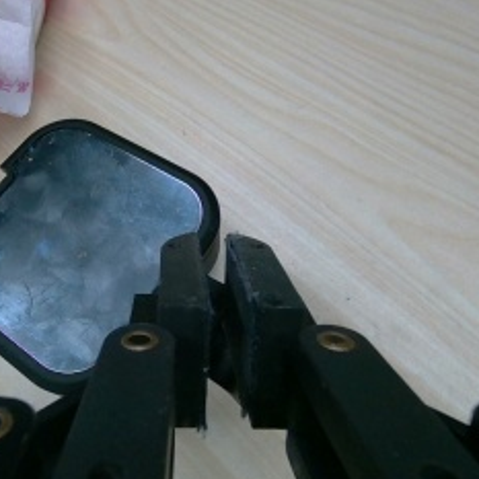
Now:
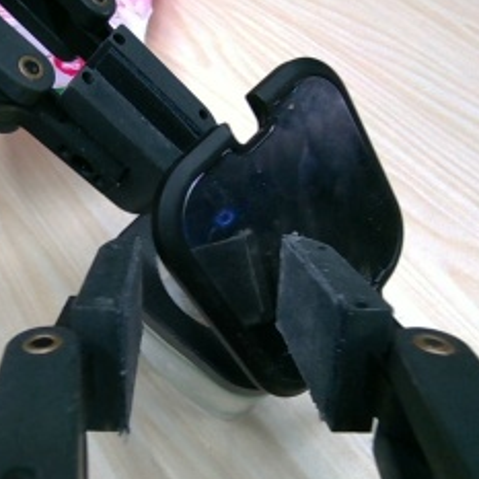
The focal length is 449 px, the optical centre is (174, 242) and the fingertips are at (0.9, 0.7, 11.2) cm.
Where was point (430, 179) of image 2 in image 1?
[365, 121]
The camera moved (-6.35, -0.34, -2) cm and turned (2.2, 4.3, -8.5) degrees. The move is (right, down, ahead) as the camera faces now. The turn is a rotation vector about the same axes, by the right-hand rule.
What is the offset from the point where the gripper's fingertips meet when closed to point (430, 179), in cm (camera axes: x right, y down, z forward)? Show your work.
Same point in image 1: (365, 121)
Lens distortion: small
Corrected for the turn = (365, 121) rotated by (-2.2, -4.3, 8.5) degrees = (339, 168)
Shift in x = 339 − 430 = -91 px
Pixels from centre = 339 − 174 = 165 px
Depth = (focal length × move right − pixels from centre × move ahead) ÷ shift = (449 × (-6.35) − 165 × (-2)) ÷ (-91) = (-2851.15 − (-330)) ÷ (-91) = -2521.15 ÷ (-91) = 27.7 cm
Right of the camera ≈ 16.0 cm
Down from the camera ≈ -3.9 cm
From the fingertips = (right, down, depth) − fingertips = (16.0, -3.9, 27.7) − (0.9, 0.7, 11.2) = (15.1, -4.6, 16.5) cm
Would the fingertips close on that exact spot? no
